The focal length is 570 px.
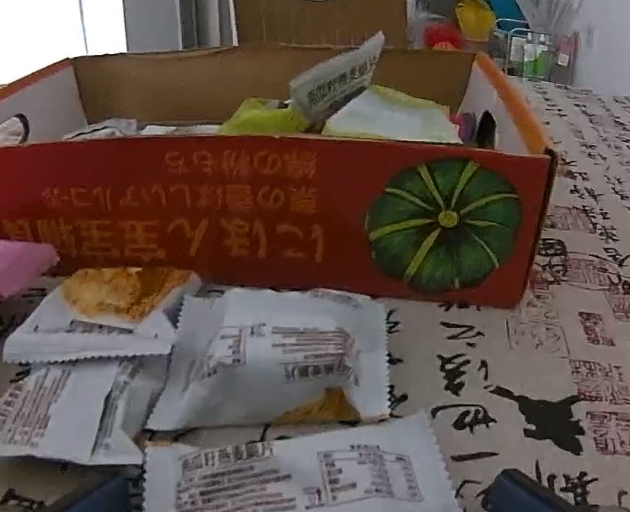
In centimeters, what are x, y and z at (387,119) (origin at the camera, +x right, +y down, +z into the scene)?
(2.8, -5.4, 21.6)

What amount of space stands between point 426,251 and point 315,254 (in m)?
0.044

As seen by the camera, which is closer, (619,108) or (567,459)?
(567,459)

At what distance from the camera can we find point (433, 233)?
0.214 meters

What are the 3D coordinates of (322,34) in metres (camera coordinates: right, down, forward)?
(0.017, -0.486, 1.176)

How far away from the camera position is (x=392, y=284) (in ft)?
0.757

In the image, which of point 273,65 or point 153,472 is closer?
point 153,472

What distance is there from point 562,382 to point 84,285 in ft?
0.615

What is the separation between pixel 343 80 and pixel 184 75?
19.3cm

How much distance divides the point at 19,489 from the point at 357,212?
15.4 centimetres

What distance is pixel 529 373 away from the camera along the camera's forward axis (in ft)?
0.640

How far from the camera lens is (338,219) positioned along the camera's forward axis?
218 mm

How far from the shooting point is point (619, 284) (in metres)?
0.248

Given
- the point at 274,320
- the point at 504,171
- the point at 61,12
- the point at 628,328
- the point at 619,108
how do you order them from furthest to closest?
the point at 61,12
the point at 619,108
the point at 628,328
the point at 504,171
the point at 274,320

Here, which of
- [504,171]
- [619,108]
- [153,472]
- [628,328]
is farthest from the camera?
[619,108]

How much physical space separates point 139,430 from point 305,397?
0.053 m

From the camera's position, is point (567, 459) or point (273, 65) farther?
point (273, 65)

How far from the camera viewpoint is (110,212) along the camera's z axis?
229 millimetres

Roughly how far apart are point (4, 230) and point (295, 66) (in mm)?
245

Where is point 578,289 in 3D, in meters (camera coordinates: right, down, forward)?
(0.122, 0.012, 0.244)

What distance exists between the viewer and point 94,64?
0.425 m

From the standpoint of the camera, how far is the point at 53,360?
0.574 ft

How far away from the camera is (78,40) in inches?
103.72
